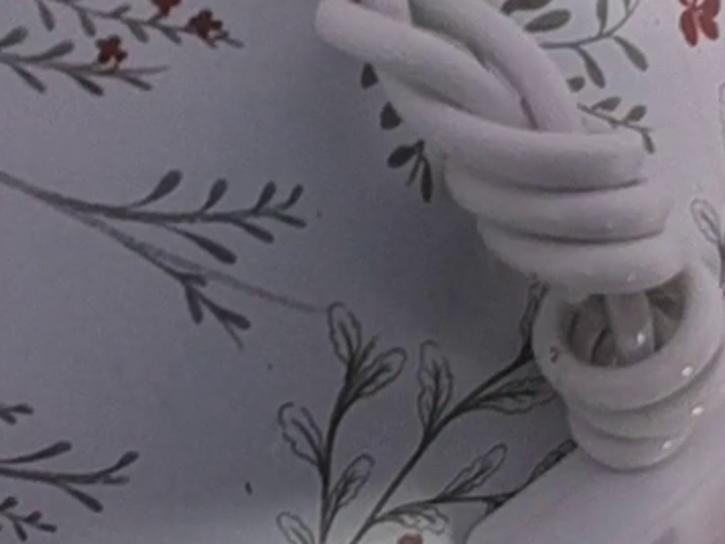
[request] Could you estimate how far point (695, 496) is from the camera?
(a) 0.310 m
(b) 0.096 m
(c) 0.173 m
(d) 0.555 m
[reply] (b) 0.096 m
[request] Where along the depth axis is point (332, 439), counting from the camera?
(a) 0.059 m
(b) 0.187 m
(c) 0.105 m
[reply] (c) 0.105 m
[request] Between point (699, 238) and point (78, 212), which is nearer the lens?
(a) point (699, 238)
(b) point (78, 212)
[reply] (b) point (78, 212)
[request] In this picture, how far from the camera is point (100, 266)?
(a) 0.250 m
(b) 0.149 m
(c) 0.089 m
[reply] (c) 0.089 m
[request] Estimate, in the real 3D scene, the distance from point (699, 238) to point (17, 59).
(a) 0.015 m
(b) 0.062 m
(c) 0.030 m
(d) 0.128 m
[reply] (d) 0.128 m
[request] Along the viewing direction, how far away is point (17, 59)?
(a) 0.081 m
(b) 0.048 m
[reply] (a) 0.081 m
